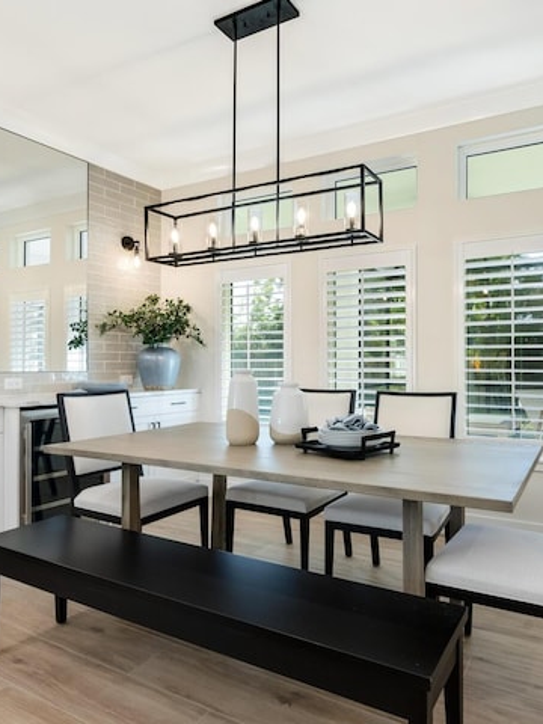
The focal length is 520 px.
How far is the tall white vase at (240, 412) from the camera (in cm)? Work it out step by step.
Opposite edges: (242, 370), (242, 446)
Real size ≈ 36.6 cm
Apparent size = 446 − 370 = 76 px
Distance from the camera = focal length × real size ÷ apparent size = 520 × 36.6 ÷ 76 = 250.4 cm
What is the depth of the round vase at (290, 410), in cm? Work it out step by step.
Opposite edges: (288, 383), (288, 444)
Real size ≈ 30.1 cm
Apparent size = 444 − 383 = 61 px
Distance from the camera = focal length × real size ÷ apparent size = 520 × 30.1 ÷ 61 = 256.6 cm
